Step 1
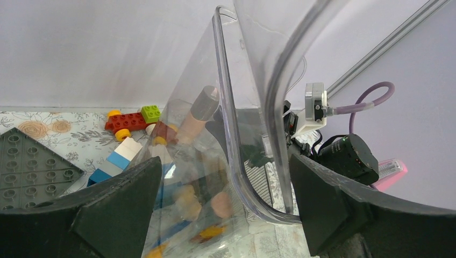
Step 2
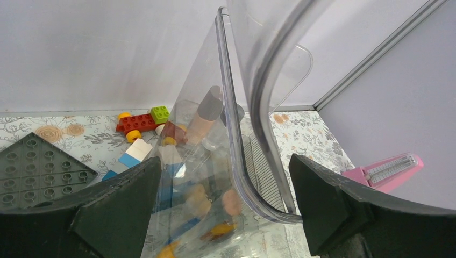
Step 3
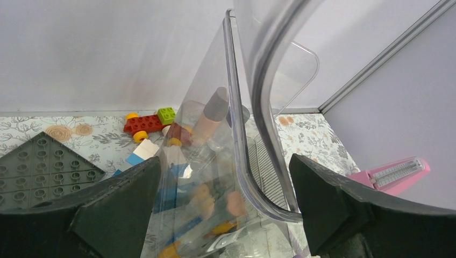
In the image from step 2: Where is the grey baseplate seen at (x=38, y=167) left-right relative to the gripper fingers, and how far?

0.300 m left.

